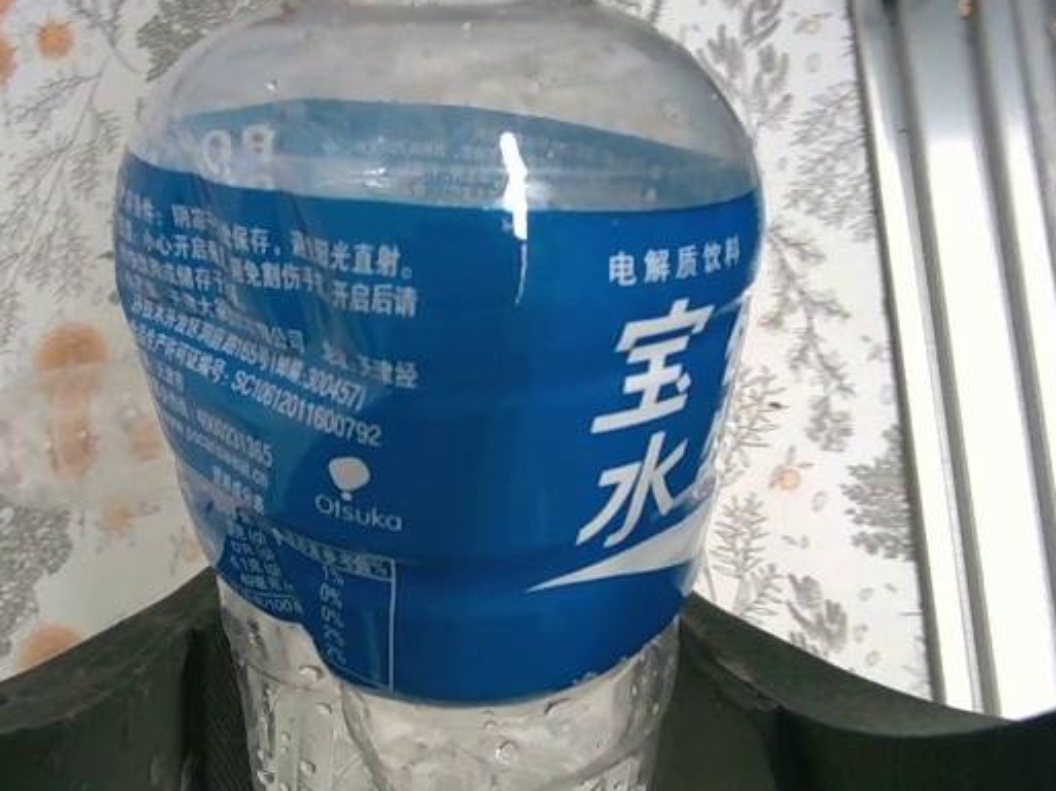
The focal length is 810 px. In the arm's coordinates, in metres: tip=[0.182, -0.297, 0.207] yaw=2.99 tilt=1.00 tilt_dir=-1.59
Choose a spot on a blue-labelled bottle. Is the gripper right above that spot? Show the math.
Blue-labelled bottle: at (445, 369)
Spot straight below the gripper: (443, 554)
Error right in the image ≈ 0.020 m
Error up in the image ≈ 0.014 m
Image right, in the arm's axes = (cos(yaw), sin(yaw)) = (cos(2.99), sin(2.99)) = (-0.989, 0.151)
Image up, in the arm's axes = (-sin(yaw), cos(yaw)) = (-0.151, -0.989)
Move = error right × image right + error up × image up = 0.020 × (-0.989, 0.151) + 0.014 × (-0.151, -0.989) = (-0.022, -0.011) m
Goal = tip + move = (0.182, -0.297) + (-0.022, -0.011) = (0.160, -0.308) m
Length of the move = √((-0.022)² + (-0.011)²) = 0.025 m
Lined up (within 0.02 m)? 0.025 ≥ 0.02, so no
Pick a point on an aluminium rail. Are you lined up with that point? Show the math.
Aluminium rail: at (980, 328)
Spot straight below the gripper: (443, 554)
Error right in the image ≈ 0.175 m
Error up in the image ≈ 0.090 m
Image right, in the arm's axes = (cos(yaw), sin(yaw)) = (cos(2.99), sin(2.99)) = (-0.989, 0.151)
Image up, in the arm's axes = (-sin(yaw), cos(yaw)) = (-0.151, -0.989)
Move = error right × image right + error up × image up = 0.175 × (-0.989, 0.151) + 0.090 × (-0.151, -0.989) = (-0.187, -0.063) m
Goal = tip + move = (0.182, -0.297) + (-0.187, -0.063) = (-0.005, -0.360) m
Length of the move = √((-0.187)² + (-0.063)²) = 0.197 m
Lined up (within 0.02 m)? 0.197 ≥ 0.02, so no
